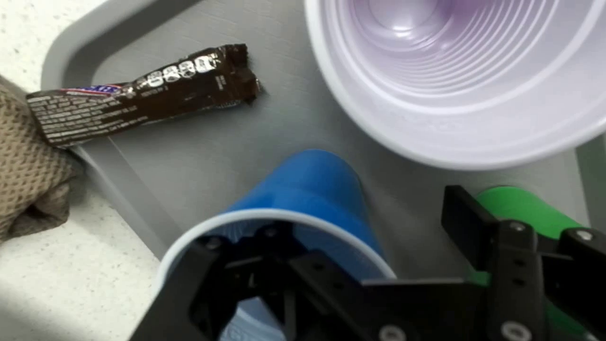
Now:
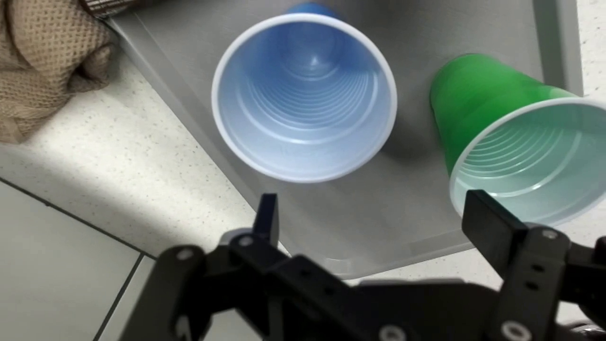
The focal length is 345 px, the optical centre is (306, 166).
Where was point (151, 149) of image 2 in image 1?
[119, 280]
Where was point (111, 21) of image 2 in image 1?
[78, 148]
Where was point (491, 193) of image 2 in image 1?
out of view
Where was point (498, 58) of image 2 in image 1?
[535, 191]
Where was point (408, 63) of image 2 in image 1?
[430, 193]
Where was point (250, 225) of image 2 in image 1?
out of view
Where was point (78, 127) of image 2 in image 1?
[31, 255]
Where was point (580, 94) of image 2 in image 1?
out of view
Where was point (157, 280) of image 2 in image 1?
on the gripper
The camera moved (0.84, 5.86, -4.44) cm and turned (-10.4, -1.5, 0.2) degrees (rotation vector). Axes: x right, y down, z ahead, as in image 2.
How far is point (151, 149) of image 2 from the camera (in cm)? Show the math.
Match in image 1: (119, 280)
Lens distortion: small
Without the rotation = (119, 280) rotated by (10.4, 1.5, -0.2) degrees = (138, 213)
Parallax in y = 213 - 149 = 64 px
Pixels from centre = 213 - 166 = 47 px
Depth = (focal length * move down - pixels from centre * move ahead) / parallax = (345 * 5.86 - 47 * (-4.44)) / 64 = (2021.7 - (-208.68)) / 64 = 2230.38 / 64 = 34.8 cm
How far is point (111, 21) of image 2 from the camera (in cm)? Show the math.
Match in image 1: (78, 148)
Lens distortion: small
Without the rotation = (78, 148) rotated by (10.4, 1.5, -0.2) degrees = (85, 86)
Parallax in y = 86 - 21 = 65 px
Pixels from centre = 86 - 166 = -80 px
Depth = (focal length * move down - pixels from centre * move ahead) / parallax = (345 * 5.86 - (-80) * (-4.44)) / 65 = (2021.7 - 355.2) / 65 = 1666.5 / 65 = 25.6 cm
